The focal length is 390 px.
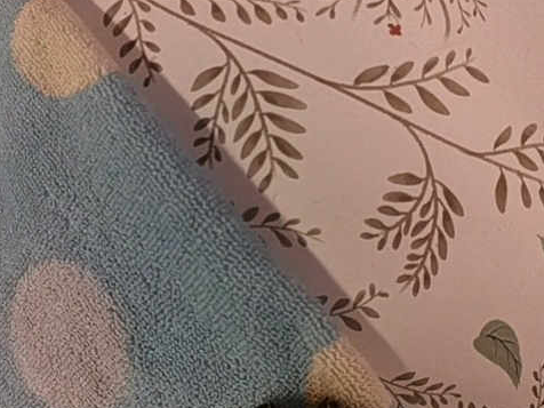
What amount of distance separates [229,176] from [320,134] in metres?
0.026

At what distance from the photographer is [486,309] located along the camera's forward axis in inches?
3.55

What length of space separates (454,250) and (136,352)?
0.284 feet

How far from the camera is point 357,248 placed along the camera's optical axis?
0.095m

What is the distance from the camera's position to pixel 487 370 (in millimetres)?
89

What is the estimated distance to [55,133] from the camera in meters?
0.096

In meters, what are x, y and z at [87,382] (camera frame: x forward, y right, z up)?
(0.093, -0.052, -0.049)

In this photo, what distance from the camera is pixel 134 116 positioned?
9.7 centimetres

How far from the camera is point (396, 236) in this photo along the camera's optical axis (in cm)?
9.4

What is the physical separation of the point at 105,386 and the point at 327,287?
67 mm

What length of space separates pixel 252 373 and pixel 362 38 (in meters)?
0.092

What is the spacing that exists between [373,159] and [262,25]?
0.157 ft

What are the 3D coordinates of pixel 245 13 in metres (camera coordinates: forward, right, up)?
(0.101, -0.008, 0.054)

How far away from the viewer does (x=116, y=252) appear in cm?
9.4

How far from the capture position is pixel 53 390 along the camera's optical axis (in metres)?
0.094

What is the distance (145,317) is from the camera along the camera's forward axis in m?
0.093

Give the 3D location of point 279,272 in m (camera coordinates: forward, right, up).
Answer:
(0.093, 0.002, -0.016)

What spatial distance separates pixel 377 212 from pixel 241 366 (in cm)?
5.1
